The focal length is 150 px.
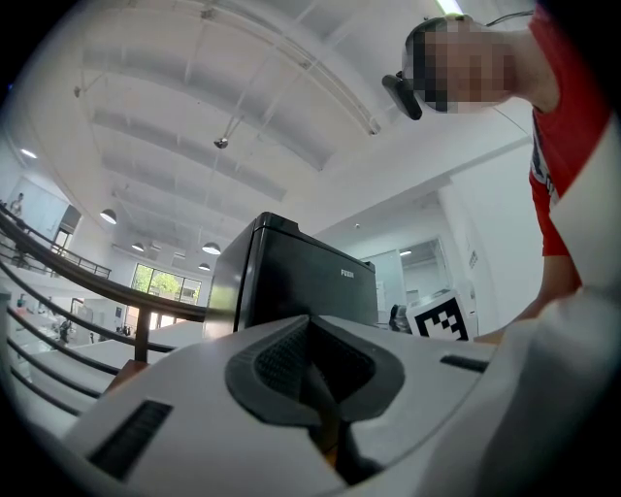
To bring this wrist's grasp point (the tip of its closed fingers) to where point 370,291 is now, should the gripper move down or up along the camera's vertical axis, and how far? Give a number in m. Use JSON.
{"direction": "down", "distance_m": 0.083}

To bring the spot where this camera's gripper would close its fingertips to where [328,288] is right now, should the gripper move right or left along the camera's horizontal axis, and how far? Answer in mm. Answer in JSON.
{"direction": "right", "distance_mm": 27}

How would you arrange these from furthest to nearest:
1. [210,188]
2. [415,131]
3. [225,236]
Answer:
[225,236] > [210,188] > [415,131]

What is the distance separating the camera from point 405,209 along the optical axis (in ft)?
10.832

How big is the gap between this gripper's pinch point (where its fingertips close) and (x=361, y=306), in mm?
298

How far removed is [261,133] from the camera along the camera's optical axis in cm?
201.8

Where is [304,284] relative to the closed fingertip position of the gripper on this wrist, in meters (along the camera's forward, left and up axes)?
(0.129, 0.018, -0.011)

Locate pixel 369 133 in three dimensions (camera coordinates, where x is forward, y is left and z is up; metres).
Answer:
(1.915, -0.943, 1.814)

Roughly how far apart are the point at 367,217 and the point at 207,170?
12.156 feet

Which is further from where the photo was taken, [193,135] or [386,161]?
[193,135]

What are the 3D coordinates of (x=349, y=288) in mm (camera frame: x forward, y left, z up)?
(333, -93, -100)

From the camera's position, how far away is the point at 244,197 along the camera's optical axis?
383.4cm

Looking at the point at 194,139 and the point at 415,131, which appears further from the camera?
the point at 194,139

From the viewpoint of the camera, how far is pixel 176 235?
5068 millimetres

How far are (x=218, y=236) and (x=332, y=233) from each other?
4986 mm

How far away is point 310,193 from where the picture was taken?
113.32 inches

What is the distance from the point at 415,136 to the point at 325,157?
1743mm

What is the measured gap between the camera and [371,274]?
0.440 metres

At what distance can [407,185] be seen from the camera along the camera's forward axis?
4.453 ft

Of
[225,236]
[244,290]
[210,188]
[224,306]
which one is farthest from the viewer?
[225,236]

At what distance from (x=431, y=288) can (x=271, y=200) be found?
5.739m

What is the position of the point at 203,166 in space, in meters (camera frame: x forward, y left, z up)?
(2.759, 2.531, 1.895)

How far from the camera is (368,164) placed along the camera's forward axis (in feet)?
6.167

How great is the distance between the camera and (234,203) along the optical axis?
402.8 centimetres

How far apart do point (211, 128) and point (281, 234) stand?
3433 millimetres

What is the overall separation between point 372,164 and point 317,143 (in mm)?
1223
